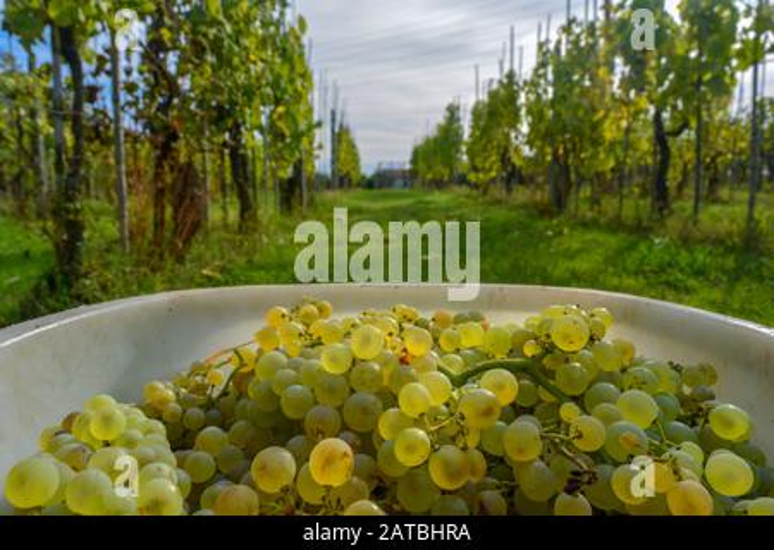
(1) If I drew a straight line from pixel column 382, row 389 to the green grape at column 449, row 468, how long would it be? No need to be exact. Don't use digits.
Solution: Forty-one millimetres
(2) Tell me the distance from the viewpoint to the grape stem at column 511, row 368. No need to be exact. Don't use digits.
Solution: Three hundred fifty-one millimetres
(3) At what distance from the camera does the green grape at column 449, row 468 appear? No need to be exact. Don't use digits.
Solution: Three hundred twenty-four millimetres
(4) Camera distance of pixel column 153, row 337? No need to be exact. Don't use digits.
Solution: Four hundred millimetres
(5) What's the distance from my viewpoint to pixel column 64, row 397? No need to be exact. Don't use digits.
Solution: Three hundred sixty-three millimetres
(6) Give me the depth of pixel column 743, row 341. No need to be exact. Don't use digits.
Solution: Three hundred seventy millimetres
